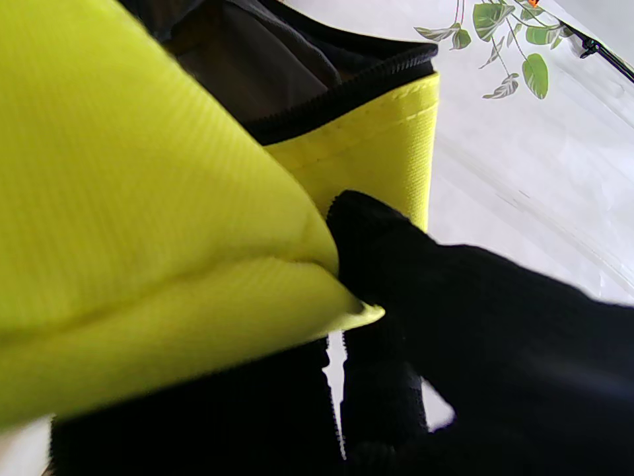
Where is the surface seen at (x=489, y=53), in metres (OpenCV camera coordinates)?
(0.366, -0.391, 0.761)

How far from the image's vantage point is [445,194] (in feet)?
2.04

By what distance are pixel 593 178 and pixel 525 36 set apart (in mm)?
345

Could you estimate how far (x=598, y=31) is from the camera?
31.50 inches

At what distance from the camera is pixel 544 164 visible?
2.276 feet

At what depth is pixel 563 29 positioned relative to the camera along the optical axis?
2.647 feet

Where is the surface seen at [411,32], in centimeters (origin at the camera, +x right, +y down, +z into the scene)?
(19.3, -41.9, 73.1)

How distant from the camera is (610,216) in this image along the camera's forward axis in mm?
684

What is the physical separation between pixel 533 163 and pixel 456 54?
27.4 centimetres

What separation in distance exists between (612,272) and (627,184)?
213 mm

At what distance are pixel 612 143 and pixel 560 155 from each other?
151 millimetres

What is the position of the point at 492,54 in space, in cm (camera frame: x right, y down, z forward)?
(37.4, -39.1, 76.3)

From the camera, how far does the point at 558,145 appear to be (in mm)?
718

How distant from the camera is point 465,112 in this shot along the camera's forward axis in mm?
695

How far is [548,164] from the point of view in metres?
0.70

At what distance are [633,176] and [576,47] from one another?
32.4cm

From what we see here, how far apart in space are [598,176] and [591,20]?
1.229 feet

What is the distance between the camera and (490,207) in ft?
2.08
